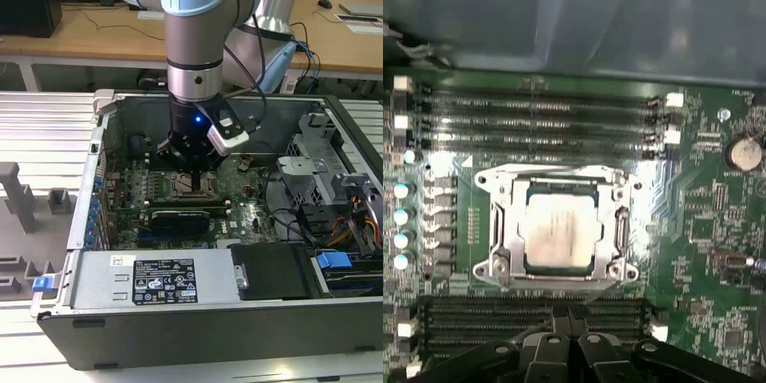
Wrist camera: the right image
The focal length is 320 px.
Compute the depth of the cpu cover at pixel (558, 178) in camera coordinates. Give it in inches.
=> approximately 7 inches
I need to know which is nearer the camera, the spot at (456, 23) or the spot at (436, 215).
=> the spot at (456, 23)
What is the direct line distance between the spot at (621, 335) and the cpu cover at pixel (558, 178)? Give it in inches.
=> approximately 4 inches
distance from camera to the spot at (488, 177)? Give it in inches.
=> approximately 7 inches
